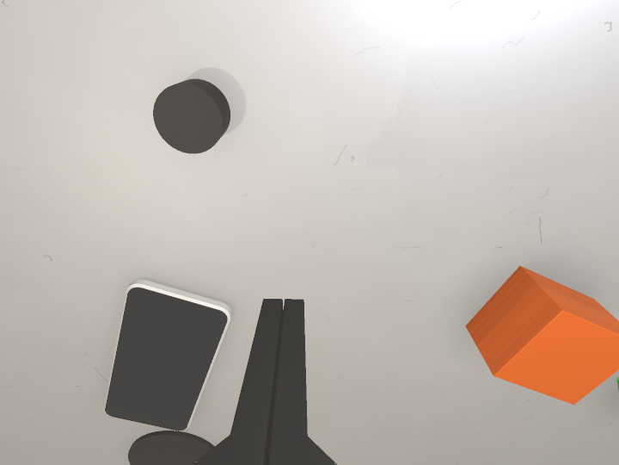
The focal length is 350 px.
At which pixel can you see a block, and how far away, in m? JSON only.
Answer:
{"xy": [547, 337], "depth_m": 0.220}

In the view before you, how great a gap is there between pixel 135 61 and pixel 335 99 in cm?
10.8

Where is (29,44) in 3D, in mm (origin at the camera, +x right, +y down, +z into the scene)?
(-144, -97, 182)

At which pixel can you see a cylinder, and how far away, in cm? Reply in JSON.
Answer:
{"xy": [192, 115], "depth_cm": 17.8}

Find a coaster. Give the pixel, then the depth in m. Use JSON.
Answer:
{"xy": [168, 449], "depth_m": 0.347}

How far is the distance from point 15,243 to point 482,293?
0.331 metres

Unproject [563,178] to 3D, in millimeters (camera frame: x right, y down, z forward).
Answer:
(159, -34, 221)

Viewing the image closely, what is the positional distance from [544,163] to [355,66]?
13.1 centimetres

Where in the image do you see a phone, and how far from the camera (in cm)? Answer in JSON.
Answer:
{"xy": [163, 354], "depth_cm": 27.9}

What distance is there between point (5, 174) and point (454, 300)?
1.022 feet

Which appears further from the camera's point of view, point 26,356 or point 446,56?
point 26,356

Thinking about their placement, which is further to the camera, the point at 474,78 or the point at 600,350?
the point at 600,350

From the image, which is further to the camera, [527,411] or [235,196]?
[527,411]

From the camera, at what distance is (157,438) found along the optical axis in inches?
13.34

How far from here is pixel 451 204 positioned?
0.229m

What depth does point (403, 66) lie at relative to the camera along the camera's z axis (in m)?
0.189

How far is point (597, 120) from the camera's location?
20.4 centimetres

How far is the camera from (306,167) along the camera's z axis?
0.215 m

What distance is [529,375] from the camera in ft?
0.777

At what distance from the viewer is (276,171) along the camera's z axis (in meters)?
0.216

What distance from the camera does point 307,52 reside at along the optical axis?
0.609 feet
